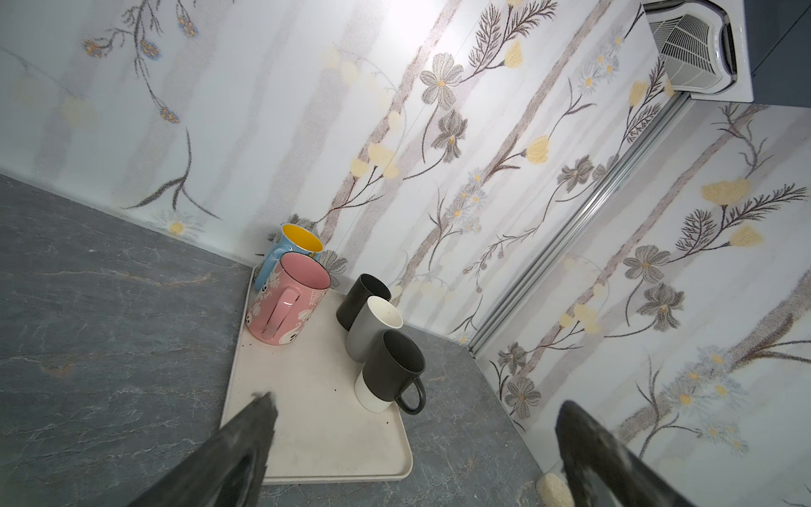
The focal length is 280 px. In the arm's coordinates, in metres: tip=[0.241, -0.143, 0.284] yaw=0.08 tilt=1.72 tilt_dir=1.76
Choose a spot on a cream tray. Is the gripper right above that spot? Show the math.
Cream tray: pixel (324, 421)
Going straight down, the gripper lands: below the image
Error right in the image ≈ 0.054 m
Error up in the image ≈ 0.245 m
Image right, in the arm's axes = (cos(yaw), sin(yaw)) = (cos(0.08), sin(0.08)) = (0.997, 0.080)
Image up, in the arm's axes = (-sin(yaw), cos(yaw)) = (-0.080, 0.997)
Move = error right * image right + error up * image up = 0.054 * (0.997, 0.080) + 0.245 * (-0.080, 0.997) = (0.034, 0.249) m
New position = tip + move = (0.241, -0.143) + (0.034, 0.249) = (0.275, 0.106) m
Distance to move = sqrt(0.034^2 + 0.249^2) = 0.251 m
Lined up (within 0.02 m)? 0.251 >= 0.02, so no
